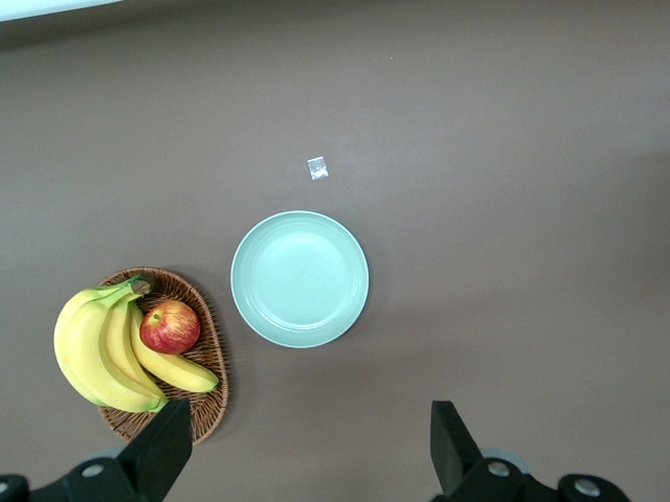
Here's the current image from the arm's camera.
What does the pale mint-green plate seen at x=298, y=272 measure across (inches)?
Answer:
7.7 inches
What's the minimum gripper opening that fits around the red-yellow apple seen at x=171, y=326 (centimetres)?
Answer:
7.8 centimetres
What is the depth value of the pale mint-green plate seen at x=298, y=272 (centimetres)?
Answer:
59.9 centimetres
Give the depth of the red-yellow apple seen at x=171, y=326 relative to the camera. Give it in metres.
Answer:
0.552 metres
